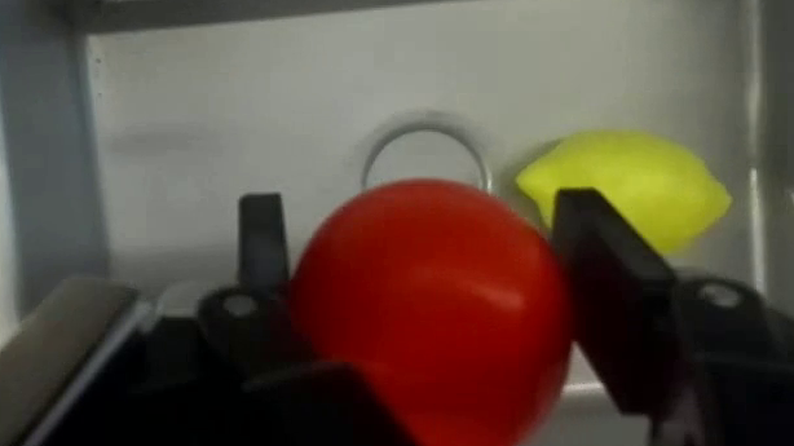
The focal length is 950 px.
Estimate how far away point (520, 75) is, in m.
0.285
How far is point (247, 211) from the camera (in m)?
0.154
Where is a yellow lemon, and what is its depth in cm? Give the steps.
Position in the image: (640, 168)
Endpoints: (532, 161), (724, 211)
Span in the image = sqrt((724 - 532)**2 + (211 - 161)**2) = 198 px
Actual span ~ 5.3 cm
Distance from the camera = focal length * actual span / span in the image = 950 * 5.3 / 198 = 25.4 cm
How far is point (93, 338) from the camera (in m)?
0.114
